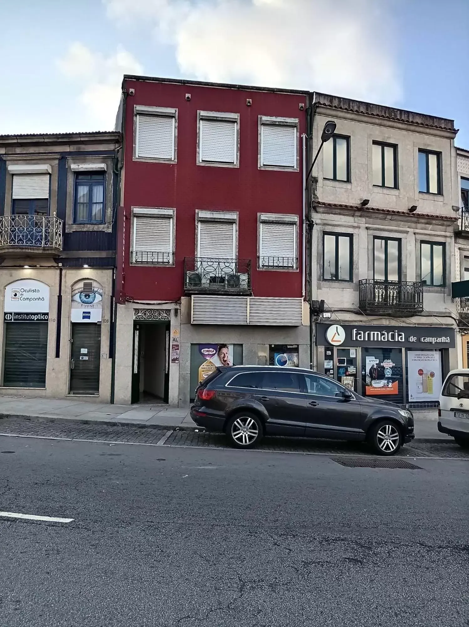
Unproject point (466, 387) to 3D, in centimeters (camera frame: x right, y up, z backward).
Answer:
(539, -172, -1069)

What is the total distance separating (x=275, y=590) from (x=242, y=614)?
41 cm

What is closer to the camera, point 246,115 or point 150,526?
point 150,526

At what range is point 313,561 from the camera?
400cm

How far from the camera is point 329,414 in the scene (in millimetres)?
9633

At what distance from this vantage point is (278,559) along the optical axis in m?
4.02

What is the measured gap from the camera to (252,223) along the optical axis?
16188 mm

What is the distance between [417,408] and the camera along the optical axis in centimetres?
1714

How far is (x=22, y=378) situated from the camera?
1573cm

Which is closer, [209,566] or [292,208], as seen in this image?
[209,566]

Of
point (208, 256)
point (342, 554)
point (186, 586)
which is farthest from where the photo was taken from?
point (208, 256)

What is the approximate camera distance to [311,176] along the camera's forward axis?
1675 centimetres

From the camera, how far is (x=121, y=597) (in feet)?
10.9

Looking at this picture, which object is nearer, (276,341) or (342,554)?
(342,554)

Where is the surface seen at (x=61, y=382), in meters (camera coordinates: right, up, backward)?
(-5.85, -2.33, -15.50)

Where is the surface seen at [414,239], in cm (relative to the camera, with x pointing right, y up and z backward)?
(702, 290, -1784)

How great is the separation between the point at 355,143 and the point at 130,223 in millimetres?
8950

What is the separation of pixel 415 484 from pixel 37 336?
13.2m

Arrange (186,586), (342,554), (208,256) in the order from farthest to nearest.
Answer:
(208,256), (342,554), (186,586)

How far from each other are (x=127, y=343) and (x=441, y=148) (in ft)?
47.7

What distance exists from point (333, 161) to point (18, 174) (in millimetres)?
11499

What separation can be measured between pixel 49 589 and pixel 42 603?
0.61ft

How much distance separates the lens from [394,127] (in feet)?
58.7
